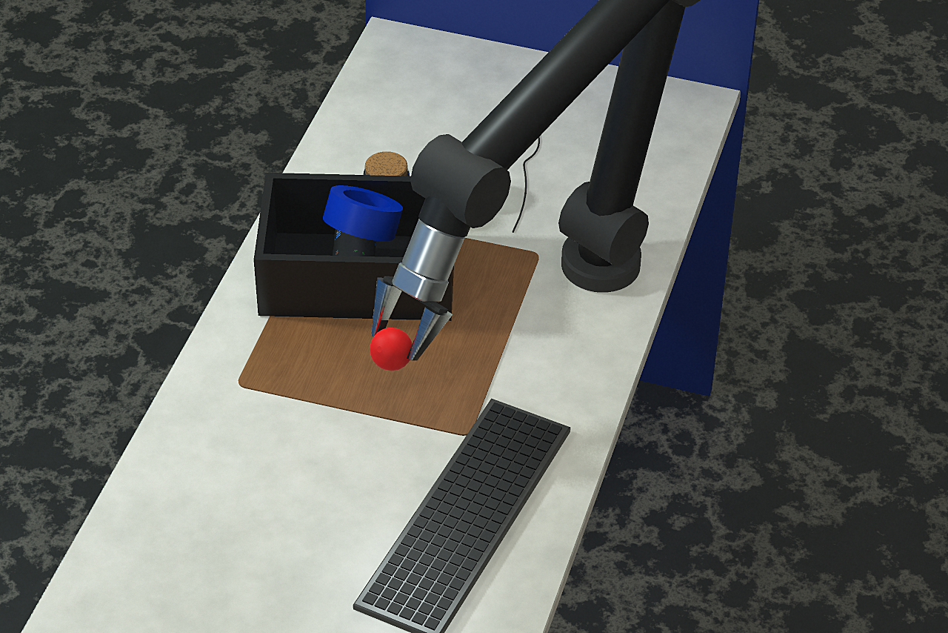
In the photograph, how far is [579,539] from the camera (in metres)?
3.205

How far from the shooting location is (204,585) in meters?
3.126

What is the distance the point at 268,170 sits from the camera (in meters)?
4.916

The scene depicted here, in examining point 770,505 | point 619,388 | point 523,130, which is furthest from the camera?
point 770,505

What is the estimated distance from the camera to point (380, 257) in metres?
3.421

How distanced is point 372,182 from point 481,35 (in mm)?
562

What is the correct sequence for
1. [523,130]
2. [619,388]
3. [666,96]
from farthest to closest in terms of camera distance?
[666,96], [619,388], [523,130]

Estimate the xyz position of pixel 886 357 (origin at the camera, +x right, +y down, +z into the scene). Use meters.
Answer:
(0.829, 0.083, 4.528)

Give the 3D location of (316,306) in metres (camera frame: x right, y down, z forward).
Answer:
(-0.243, -0.015, 3.482)

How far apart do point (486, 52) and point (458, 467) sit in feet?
3.249

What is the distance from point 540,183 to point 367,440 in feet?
2.078

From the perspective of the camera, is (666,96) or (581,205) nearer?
(581,205)

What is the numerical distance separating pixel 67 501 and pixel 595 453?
1333 mm

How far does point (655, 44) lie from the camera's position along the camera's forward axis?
3.311 m

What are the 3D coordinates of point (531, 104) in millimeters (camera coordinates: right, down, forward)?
(81, -297, 3166)

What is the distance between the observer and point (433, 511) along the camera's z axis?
320.3 centimetres

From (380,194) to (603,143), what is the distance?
0.369 m

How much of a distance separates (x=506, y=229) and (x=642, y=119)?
36.7 centimetres

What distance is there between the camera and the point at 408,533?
3.174m

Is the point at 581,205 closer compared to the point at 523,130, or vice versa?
the point at 523,130

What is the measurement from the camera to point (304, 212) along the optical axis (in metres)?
3.597

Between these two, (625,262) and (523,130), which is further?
(625,262)

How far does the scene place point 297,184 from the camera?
11.664 ft
